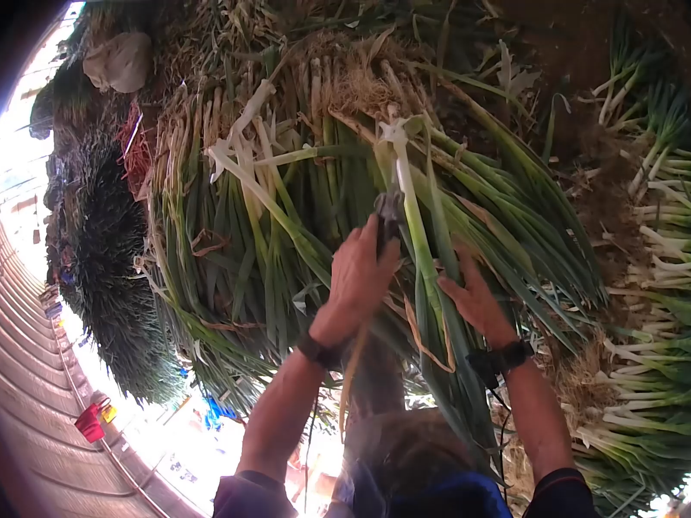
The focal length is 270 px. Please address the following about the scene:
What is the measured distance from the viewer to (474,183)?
0.520 m

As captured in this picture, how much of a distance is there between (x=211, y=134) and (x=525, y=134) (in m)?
1.044

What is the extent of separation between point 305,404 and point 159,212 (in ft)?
2.636

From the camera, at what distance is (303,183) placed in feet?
2.113

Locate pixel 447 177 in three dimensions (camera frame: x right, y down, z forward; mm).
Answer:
(223, -185, 542)

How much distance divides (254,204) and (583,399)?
1.172m

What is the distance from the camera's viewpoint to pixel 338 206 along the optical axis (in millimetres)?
597

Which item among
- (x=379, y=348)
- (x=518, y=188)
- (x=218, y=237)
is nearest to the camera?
(x=518, y=188)

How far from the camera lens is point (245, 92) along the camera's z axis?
62.1 cm

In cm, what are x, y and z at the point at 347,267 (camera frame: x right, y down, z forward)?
(0.2, 1.1, 33.9)

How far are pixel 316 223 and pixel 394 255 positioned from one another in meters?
0.338

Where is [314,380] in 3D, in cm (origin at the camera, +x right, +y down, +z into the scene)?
(-4.3, 15.5, 31.6)

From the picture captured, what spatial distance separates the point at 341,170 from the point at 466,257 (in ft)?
1.154

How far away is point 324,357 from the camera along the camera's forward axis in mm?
318

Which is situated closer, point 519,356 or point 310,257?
point 519,356

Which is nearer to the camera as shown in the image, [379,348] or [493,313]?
[493,313]

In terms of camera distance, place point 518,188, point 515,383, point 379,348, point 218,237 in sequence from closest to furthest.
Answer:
point 515,383, point 518,188, point 218,237, point 379,348

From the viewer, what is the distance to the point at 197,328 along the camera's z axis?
29.05 inches

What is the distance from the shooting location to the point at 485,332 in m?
0.344

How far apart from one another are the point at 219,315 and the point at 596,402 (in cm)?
125.0

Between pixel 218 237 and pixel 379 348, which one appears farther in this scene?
pixel 379 348

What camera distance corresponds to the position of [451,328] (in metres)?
0.400

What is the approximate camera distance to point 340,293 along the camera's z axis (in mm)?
335
